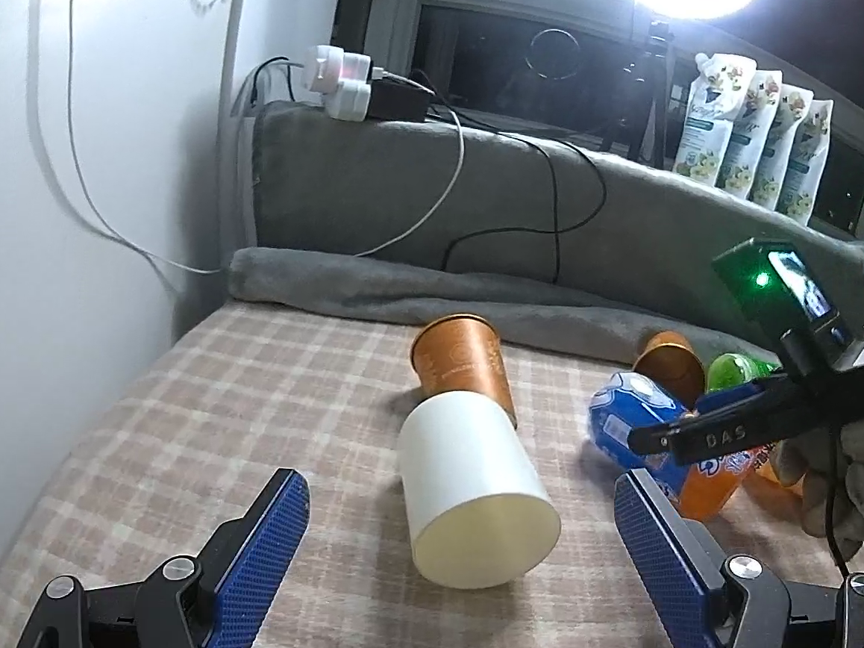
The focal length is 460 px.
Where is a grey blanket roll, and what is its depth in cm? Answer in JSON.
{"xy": [336, 186], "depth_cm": 45.5}
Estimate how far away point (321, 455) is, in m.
0.292
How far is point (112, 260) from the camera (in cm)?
31.3
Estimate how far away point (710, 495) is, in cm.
27.3
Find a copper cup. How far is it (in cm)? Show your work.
Position in the image: (456, 351)
Edge pixels: (421, 384), (503, 366)
Apparent span = sqrt((503 - 421)^2 + (384 - 366)^2) = 84 px
Actual span: about 6.0 cm
Depth = focal length * actual span / apparent span = 460 * 6.0 / 84 = 32.9 cm
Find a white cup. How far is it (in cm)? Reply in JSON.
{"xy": [485, 523], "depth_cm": 19.9}
